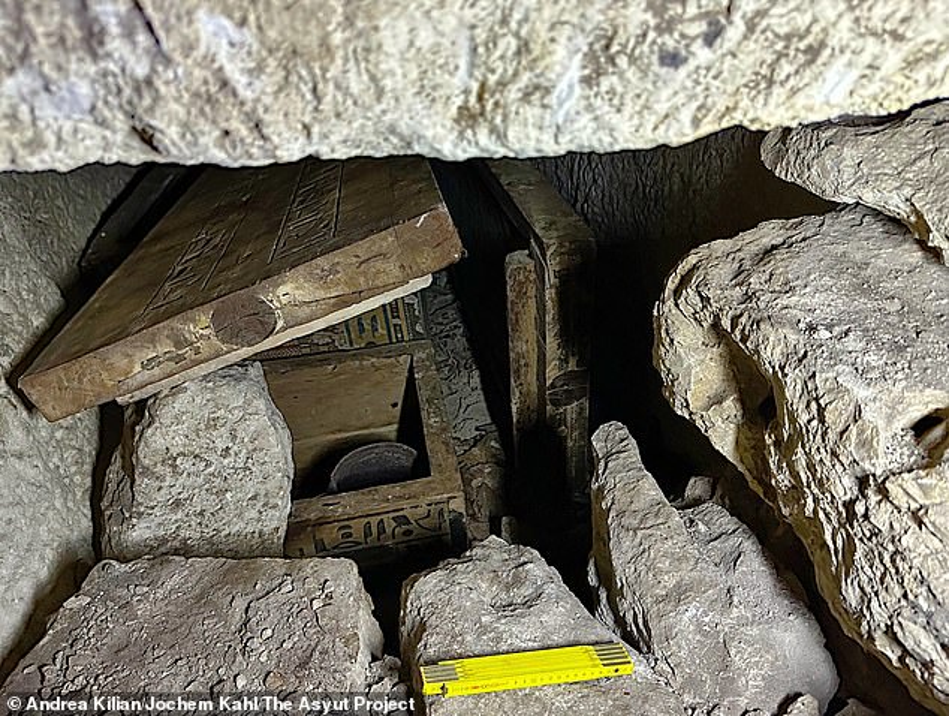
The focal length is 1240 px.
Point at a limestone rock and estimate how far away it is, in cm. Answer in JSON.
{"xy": [202, 472], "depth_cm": 172.4}
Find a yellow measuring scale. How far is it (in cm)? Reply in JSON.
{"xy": [526, 670], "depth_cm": 131.9}
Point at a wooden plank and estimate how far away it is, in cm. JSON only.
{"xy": [247, 274], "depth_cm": 160.7}
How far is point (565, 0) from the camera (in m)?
1.038
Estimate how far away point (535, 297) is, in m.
2.108
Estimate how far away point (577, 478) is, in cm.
227.9
